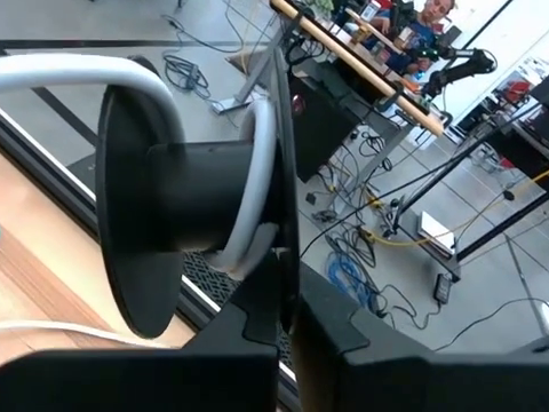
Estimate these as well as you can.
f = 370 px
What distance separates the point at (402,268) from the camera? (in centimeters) 238.2 centimeters
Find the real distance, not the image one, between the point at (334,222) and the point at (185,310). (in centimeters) 200.3 centimeters
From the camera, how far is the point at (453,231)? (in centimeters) 274.6 centimeters
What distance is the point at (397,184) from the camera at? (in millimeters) 3257 millimeters
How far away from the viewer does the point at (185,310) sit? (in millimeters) 330 millimeters
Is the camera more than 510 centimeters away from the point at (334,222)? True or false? false
